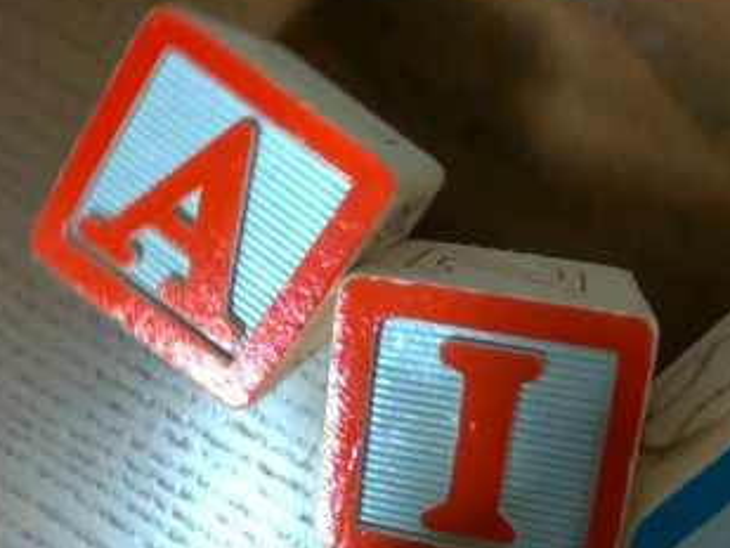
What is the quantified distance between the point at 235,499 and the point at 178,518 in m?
0.01

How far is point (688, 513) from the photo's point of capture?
0.07m

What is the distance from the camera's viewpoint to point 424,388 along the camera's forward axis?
0.07m

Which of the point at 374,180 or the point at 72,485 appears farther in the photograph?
the point at 72,485

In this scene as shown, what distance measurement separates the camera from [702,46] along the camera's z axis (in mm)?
90

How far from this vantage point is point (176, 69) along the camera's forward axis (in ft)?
0.24

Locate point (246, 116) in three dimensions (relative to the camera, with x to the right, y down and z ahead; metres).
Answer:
(-0.011, -0.015, 0.073)

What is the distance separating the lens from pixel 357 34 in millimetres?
100

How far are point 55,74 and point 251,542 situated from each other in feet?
0.24

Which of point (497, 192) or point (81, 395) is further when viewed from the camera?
point (81, 395)

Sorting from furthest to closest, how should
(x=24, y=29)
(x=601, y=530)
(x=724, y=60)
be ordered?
(x=24, y=29)
(x=724, y=60)
(x=601, y=530)

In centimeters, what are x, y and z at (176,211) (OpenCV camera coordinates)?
(-1.8, -0.6, 7.7)

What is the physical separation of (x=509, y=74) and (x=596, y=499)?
0.174 ft

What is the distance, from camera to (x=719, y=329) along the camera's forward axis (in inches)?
3.59

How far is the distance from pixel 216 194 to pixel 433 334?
0.082ft

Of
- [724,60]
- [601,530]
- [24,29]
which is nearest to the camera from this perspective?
[601,530]

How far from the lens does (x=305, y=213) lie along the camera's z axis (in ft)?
0.24

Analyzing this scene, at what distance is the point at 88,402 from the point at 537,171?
7.5 centimetres

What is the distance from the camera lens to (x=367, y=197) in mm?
71

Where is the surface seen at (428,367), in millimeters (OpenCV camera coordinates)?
(6, 9, 71)

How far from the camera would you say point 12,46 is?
0.368 ft

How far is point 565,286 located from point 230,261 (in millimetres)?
33

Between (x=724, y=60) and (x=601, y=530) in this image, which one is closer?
(x=601, y=530)
